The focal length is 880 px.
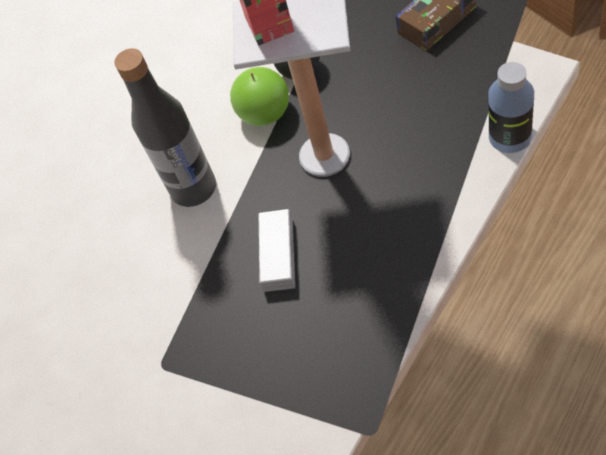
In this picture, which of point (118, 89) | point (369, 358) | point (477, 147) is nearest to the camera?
point (369, 358)

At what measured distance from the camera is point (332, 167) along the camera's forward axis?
1054mm

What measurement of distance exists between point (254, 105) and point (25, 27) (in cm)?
44.1

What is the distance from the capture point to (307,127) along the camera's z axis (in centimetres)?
101.4

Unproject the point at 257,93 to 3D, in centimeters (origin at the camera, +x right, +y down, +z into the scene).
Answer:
(-5.4, -16.1, 106.3)

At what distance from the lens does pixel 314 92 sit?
96.2cm

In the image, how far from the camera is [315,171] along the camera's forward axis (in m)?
1.055

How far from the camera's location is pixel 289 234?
3.274 ft

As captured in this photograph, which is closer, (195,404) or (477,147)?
(195,404)

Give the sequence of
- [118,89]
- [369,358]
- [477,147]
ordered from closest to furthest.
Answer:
1. [369,358]
2. [477,147]
3. [118,89]

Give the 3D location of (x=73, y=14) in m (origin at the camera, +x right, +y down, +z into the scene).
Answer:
(-0.336, -0.312, 1.291)

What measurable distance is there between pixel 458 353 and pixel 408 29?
0.881 meters

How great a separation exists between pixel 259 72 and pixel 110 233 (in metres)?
0.267

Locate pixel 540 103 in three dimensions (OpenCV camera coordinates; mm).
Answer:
(285, -148, 1059)

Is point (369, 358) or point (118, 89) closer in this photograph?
point (369, 358)

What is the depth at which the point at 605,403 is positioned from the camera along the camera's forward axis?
171.4 centimetres

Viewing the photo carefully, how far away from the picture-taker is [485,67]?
110.2 centimetres

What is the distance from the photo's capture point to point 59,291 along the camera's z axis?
104.2cm

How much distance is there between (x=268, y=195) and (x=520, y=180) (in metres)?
1.092

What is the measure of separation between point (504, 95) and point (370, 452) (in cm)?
98.6

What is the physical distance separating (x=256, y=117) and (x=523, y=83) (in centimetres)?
32.1

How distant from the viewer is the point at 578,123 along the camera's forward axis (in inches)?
81.14
